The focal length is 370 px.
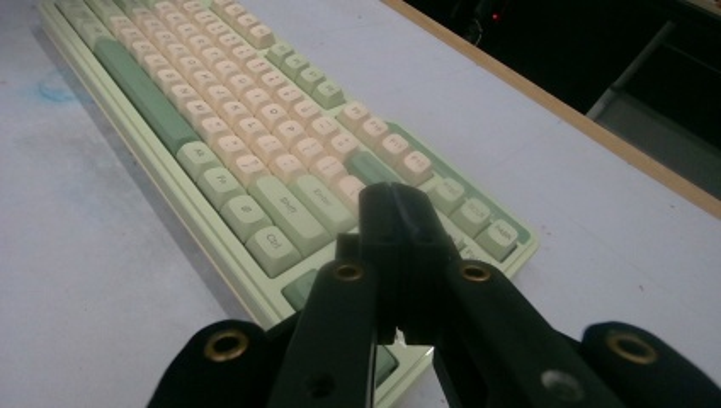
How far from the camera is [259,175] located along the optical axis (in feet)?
0.660

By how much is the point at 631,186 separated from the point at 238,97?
0.358m

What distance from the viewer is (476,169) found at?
0.304 m

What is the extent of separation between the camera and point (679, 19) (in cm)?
95.1

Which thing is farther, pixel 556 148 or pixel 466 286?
pixel 556 148

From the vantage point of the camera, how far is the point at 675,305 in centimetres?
25.8

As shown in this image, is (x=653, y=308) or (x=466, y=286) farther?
(x=653, y=308)

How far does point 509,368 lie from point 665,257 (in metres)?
0.327

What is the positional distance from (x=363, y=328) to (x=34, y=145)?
248 millimetres

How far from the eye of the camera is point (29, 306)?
0.156 m

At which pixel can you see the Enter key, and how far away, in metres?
(320,203), 0.196 metres

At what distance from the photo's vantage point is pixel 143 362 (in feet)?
0.501

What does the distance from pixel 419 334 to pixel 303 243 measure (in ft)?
0.348

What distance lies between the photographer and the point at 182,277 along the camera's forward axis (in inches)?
7.14

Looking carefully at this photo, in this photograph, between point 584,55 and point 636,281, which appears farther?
point 584,55

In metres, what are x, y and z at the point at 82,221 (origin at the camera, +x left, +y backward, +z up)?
(0.142, -0.187, -0.009)

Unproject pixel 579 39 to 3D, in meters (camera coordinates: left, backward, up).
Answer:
(-0.892, -1.491, 0.666)

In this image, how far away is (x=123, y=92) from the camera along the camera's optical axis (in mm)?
231
